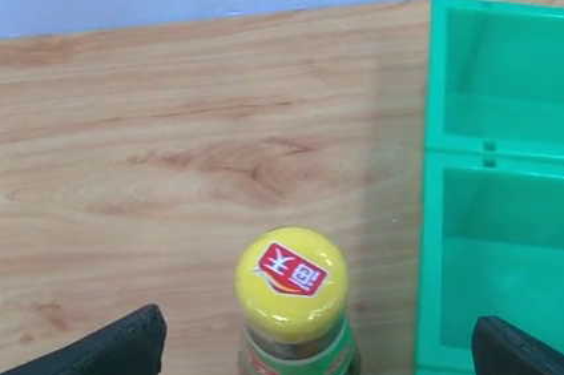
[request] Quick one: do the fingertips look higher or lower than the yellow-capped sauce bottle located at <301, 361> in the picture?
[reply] Higher.
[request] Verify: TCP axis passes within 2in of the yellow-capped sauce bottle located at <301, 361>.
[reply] Yes.
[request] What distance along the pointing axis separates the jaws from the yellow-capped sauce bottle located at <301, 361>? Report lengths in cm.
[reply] 0.9cm.
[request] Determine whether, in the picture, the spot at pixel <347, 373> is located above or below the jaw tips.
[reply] Below.
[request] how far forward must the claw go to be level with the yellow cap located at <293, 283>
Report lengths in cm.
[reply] 1.4cm.
